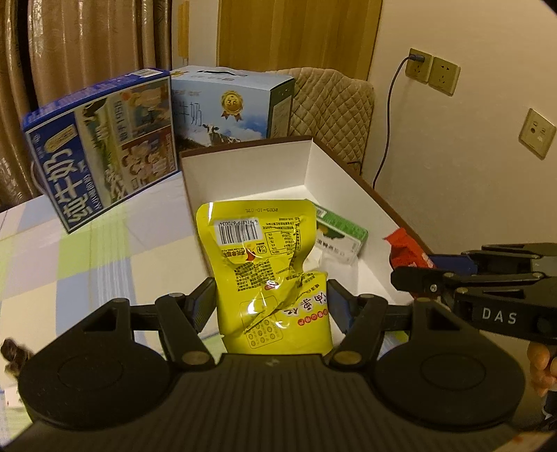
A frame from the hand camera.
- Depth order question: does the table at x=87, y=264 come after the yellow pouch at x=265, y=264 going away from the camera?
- yes
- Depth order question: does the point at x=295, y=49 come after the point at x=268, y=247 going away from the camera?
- yes
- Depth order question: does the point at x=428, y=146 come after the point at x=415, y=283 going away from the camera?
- yes
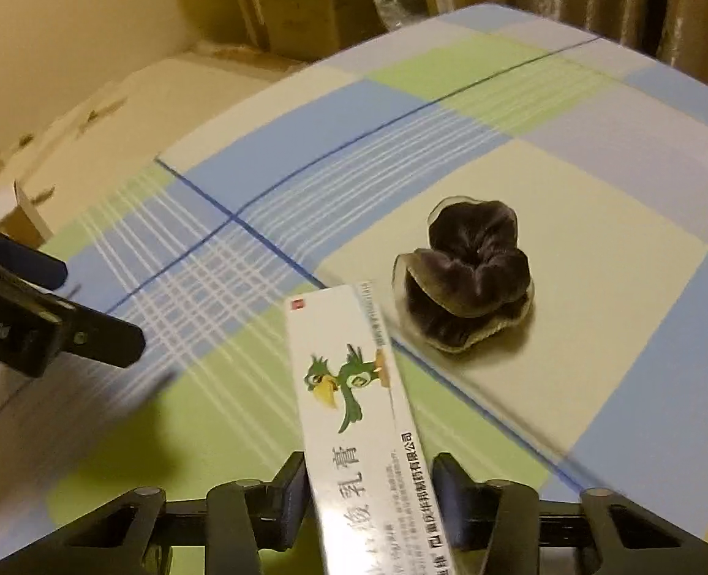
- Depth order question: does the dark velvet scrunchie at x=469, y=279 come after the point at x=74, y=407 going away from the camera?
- no
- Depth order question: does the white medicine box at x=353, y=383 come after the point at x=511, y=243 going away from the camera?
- no
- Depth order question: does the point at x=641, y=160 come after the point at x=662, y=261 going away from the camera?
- yes
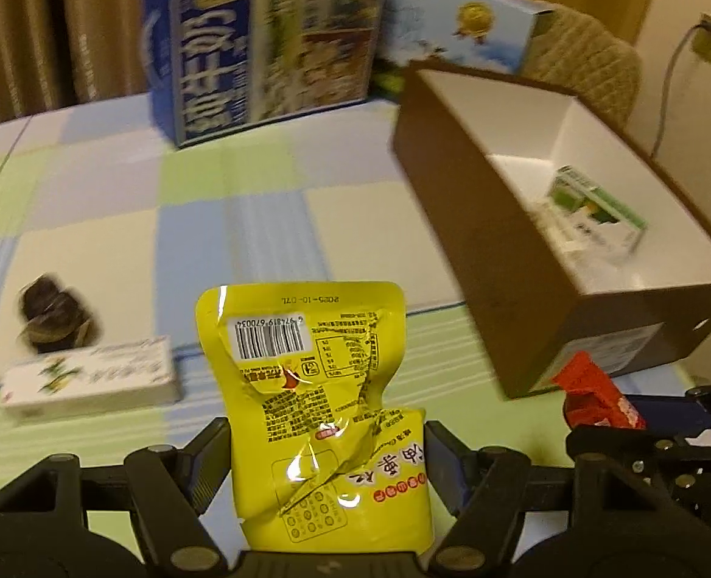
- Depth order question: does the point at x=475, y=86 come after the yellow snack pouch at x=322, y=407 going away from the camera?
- yes
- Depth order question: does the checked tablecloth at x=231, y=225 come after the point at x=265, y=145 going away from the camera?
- no
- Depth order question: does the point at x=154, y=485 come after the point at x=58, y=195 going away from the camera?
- no
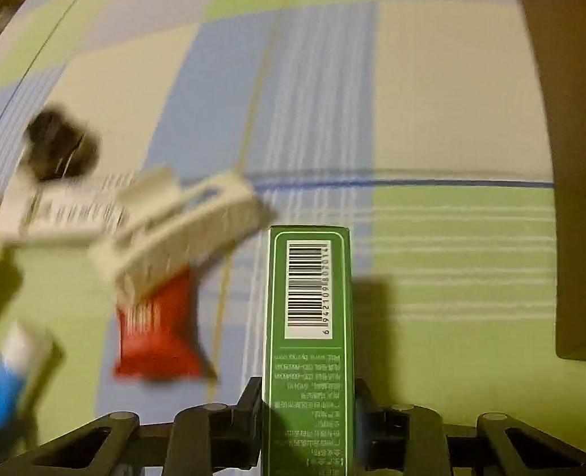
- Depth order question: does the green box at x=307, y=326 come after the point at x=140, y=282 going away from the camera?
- no
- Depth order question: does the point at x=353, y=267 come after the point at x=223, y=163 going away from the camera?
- no
